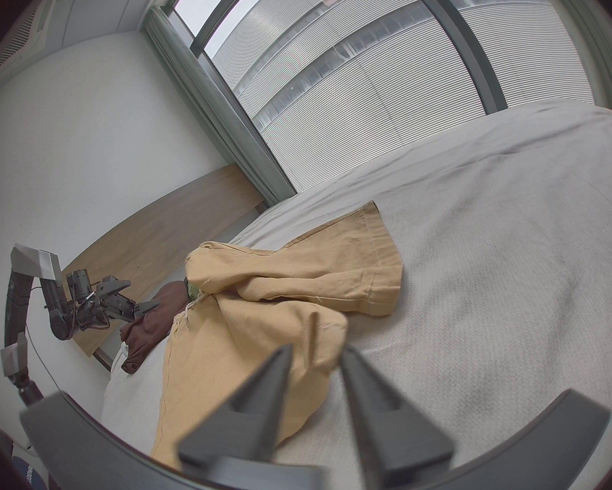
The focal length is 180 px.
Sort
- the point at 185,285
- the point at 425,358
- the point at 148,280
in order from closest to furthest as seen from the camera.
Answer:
the point at 425,358, the point at 185,285, the point at 148,280

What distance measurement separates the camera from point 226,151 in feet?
4.316

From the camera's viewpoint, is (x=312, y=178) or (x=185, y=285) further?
(x=312, y=178)

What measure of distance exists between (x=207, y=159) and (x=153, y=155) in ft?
1.339

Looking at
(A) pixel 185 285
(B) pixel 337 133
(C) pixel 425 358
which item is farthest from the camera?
(B) pixel 337 133

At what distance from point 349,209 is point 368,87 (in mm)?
945

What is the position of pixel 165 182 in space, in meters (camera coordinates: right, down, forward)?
(-0.916, -0.406, 0.993)

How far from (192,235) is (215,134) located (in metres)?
0.826

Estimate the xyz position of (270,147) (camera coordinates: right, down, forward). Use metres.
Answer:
(-0.280, -0.745, 1.306)

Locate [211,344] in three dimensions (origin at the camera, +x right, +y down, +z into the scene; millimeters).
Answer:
(-140, 145, 234)

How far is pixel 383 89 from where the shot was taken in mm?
774

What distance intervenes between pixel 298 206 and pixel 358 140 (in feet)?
2.037

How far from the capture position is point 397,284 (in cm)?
11.7

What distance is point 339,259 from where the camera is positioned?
20.3 cm

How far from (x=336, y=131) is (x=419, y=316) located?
3.941ft

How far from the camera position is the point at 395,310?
4.87 inches

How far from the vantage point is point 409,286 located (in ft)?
0.439

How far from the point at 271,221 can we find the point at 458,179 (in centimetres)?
73.1

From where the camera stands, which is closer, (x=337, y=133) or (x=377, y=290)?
(x=377, y=290)

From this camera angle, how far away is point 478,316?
0.261ft

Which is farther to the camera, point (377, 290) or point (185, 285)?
point (185, 285)

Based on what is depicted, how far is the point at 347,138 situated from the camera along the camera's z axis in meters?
1.029

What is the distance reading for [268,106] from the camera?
1.118 metres
